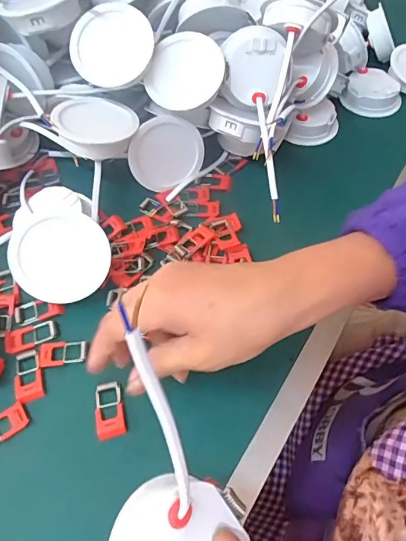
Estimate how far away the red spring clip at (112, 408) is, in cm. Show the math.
Endpoints: (105, 383), (112, 438)
Actual span ≈ 3.9 cm
Span in pixels = sqrt((112 - 105)^2 + (438 - 383)^2) = 55 px
Focal length ≈ 430 px
Depth = focal length * actual span / span in pixels = 430 * 3.9 / 55 = 30.5 cm
